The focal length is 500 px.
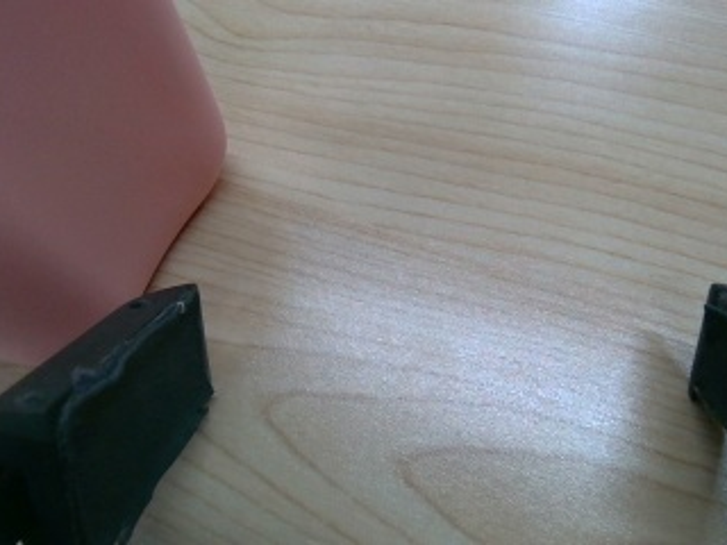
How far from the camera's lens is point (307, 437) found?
9.5 cm

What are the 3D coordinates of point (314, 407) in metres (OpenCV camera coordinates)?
(-0.009, 0.026, 0.097)

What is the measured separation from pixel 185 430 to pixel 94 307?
2.5 cm

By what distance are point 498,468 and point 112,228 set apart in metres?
0.083

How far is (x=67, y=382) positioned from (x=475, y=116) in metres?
0.107

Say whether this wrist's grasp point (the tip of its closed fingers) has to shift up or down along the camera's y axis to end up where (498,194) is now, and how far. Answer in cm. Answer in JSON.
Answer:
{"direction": "up", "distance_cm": 2.5}

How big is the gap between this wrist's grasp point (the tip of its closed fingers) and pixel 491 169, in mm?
35

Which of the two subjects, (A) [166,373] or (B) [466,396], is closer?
(A) [166,373]

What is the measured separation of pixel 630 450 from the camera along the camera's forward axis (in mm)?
88

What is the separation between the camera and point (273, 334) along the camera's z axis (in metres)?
0.105

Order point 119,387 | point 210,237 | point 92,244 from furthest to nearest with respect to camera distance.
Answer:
point 210,237
point 92,244
point 119,387

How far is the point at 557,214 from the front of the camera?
0.112 meters

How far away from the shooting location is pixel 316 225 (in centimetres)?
11.6

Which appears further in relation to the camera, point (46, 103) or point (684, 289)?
point (684, 289)

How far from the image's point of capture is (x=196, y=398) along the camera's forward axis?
83 millimetres

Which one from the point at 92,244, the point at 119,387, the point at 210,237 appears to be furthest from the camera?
the point at 210,237

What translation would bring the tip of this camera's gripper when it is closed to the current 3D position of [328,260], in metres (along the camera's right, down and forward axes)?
(-0.026, -0.009, 0.000)

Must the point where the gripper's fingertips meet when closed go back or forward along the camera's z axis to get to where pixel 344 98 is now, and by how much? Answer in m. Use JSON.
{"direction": "forward", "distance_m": 0.022}

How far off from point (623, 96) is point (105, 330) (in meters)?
0.131

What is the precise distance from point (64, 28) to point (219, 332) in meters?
0.059

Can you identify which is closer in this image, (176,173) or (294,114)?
(176,173)

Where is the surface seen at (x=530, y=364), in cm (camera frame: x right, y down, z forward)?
(3.4, 1.9, 9.7)

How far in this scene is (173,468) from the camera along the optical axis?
3.73 inches

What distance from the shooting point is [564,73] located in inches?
5.16

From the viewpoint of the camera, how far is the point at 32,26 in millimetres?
69

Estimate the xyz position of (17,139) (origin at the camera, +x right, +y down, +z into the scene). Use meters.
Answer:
(-0.047, -0.018, 0.071)

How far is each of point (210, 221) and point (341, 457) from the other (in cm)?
6.2
